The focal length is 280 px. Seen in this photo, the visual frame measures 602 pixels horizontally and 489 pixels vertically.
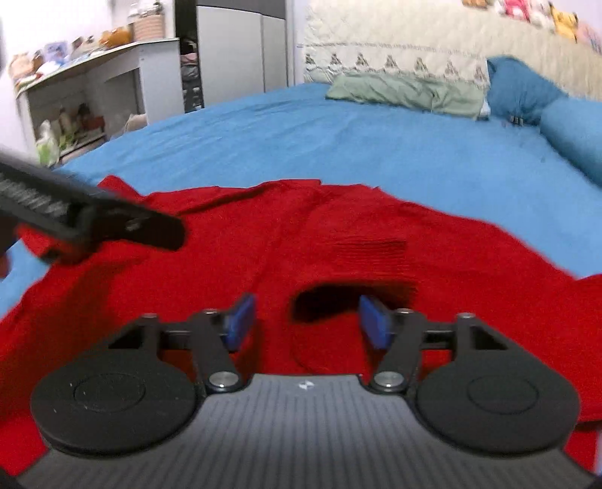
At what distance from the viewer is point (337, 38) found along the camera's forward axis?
1.23m

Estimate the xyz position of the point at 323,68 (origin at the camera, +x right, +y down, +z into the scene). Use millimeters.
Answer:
(108, -923, 1334)

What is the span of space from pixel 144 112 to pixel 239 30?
2.356 feet

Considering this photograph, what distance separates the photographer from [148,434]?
3.6 cm

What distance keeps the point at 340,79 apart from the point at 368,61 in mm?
347

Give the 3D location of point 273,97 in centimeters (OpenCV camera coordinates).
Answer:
(-12.1, -56.3, 102.8)

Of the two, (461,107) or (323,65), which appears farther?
(323,65)

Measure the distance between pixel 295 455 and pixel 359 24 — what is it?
1622mm

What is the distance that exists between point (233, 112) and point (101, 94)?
73.5 cm

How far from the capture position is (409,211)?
245 mm

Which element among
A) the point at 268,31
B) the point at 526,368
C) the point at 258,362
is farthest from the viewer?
the point at 268,31

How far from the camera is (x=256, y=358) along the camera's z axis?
0.13 meters

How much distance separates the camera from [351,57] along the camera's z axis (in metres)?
1.23

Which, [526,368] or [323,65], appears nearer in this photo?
[526,368]

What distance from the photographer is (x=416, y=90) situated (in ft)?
2.79

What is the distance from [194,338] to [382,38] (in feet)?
5.01

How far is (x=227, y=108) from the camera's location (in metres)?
0.82

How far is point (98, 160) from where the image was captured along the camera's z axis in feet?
1.42

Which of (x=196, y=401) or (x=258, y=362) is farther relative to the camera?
(x=258, y=362)

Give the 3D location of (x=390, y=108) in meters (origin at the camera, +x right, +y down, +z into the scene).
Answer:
(0.297, -0.435, 0.848)

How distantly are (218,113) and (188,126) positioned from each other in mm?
190

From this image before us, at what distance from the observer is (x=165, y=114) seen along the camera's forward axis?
0.92 metres

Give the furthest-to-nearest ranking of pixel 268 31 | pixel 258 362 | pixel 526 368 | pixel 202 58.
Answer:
pixel 268 31
pixel 202 58
pixel 258 362
pixel 526 368
